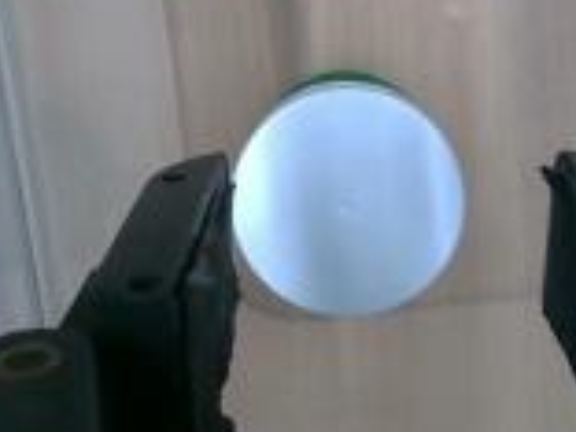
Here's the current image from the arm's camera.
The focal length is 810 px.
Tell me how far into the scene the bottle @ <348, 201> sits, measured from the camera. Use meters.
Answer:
Depth: 0.135 meters.
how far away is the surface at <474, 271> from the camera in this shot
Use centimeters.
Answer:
Estimated at 20.0 centimeters.
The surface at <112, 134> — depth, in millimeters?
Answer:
It's roughly 196 millimeters from the lens.
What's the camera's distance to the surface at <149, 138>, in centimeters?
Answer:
Roughly 19.6 centimeters.
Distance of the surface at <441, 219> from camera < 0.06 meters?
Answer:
No
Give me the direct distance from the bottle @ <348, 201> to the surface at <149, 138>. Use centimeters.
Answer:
It comes to 7.6 centimeters.
